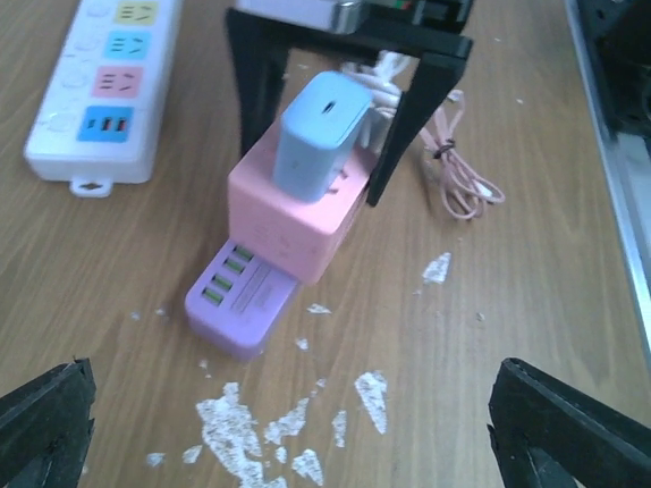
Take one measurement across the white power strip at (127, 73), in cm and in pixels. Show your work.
True size ≈ 8.3 cm
Endpoints: (58, 60), (168, 81)
Size in the image = sqrt((168 - 58)^2 + (81 - 60)^2) = 112 px
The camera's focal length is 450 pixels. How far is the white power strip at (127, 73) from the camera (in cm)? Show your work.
Depth = focal length * true size / size in the image = 450 * 8.3 / 112 = 33.3 cm
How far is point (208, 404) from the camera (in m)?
0.25
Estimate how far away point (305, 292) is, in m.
0.29
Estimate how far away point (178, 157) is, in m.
0.33
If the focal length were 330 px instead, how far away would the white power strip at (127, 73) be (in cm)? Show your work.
Depth = focal length * true size / size in the image = 330 * 8.3 / 112 = 24.5 cm
